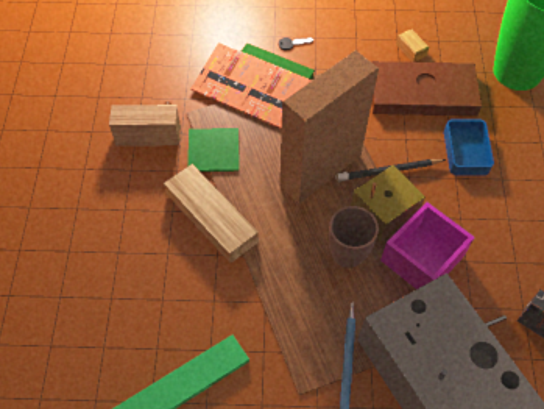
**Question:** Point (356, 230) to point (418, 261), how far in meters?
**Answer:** 0.083

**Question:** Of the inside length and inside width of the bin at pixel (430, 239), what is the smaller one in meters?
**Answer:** 0.059

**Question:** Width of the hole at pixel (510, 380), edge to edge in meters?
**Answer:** 0.019

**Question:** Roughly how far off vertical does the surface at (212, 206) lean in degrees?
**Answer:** 90

